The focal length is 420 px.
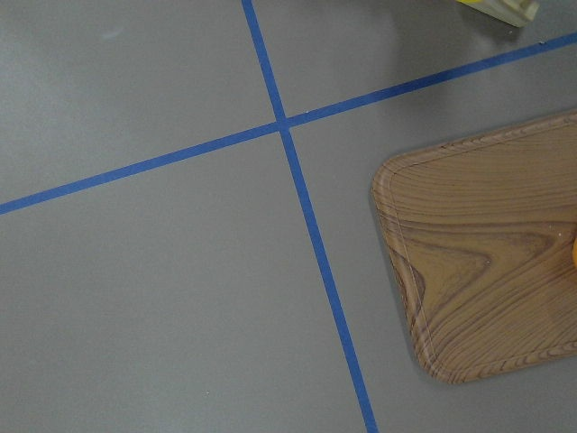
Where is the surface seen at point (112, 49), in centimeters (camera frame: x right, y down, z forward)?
(-17.9, -17.2, 42.5)

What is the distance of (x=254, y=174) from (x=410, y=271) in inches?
6.86

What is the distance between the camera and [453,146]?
15.23 inches

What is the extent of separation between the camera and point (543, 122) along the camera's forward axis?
385 millimetres

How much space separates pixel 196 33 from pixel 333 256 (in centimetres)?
26.1

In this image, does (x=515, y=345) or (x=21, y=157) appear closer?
(x=515, y=345)

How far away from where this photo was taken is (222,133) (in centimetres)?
41.5

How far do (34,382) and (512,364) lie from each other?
458 mm

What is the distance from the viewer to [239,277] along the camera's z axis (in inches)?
16.07

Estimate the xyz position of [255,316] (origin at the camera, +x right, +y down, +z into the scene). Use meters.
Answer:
(-0.032, 0.095, 0.406)

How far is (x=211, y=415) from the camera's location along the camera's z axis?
40.5cm

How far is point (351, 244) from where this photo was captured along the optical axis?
0.403 meters

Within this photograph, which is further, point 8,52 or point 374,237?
point 8,52

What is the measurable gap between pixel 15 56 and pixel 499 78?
489 millimetres

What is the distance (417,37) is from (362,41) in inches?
2.11

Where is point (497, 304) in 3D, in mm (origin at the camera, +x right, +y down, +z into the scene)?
(189, 78, 378)

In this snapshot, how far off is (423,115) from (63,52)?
14.52 inches

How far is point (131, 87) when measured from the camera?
16.62 inches

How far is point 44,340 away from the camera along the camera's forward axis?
0.416 m

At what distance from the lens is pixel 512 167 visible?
0.382 metres
